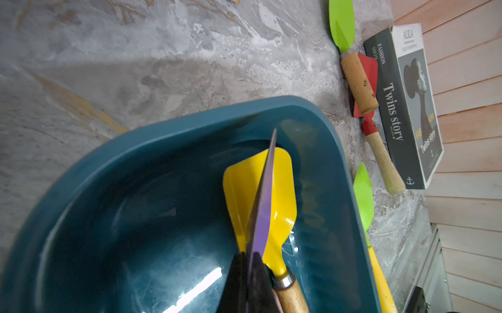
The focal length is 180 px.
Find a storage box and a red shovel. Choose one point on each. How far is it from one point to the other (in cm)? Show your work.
Storage box: at (405, 99), depth ≈ 29.5 cm
Red shovel: at (394, 184), depth ≈ 25.1 cm
Difference across the image ≈ 13.9 cm
Depth difference = 29.5 − 25.1 = 4.4 cm
Total distance = √(difference across the image² + depth difference²) = √(13.9² + 4.4²) = 14.6 cm
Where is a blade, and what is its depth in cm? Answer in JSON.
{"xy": [255, 238], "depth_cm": 9.2}
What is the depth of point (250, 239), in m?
0.093
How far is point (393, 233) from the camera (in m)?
0.331
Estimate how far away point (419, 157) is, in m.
0.313
